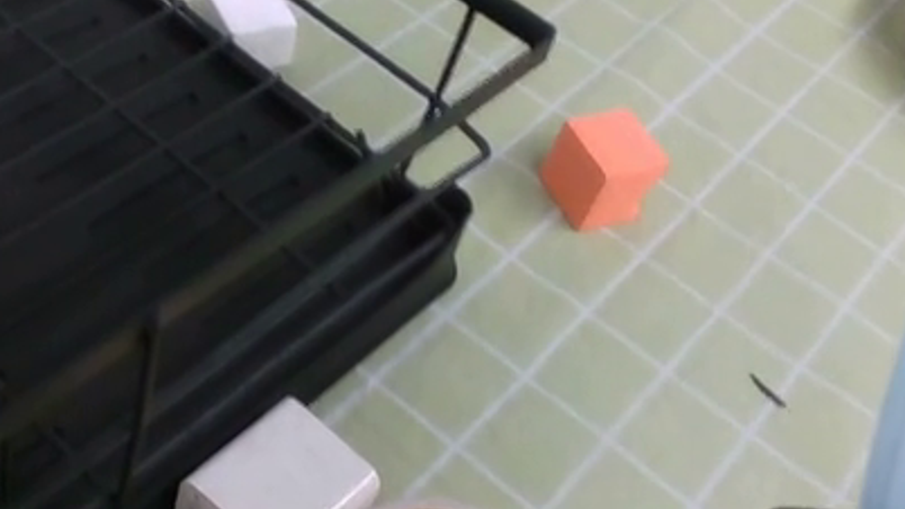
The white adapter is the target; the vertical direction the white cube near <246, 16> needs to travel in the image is down.
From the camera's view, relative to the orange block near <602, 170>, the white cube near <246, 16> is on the left.
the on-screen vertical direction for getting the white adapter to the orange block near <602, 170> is up
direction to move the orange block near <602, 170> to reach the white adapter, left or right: left
